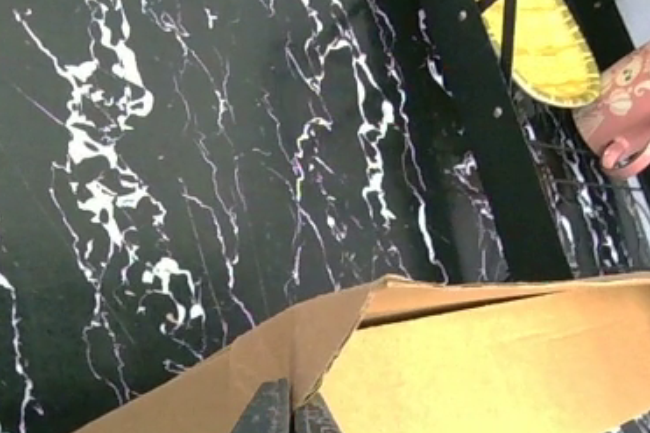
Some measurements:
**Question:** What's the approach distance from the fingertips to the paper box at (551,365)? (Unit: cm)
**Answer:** 6.5 cm

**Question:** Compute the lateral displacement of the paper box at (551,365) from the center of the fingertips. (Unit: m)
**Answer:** right by 0.090 m

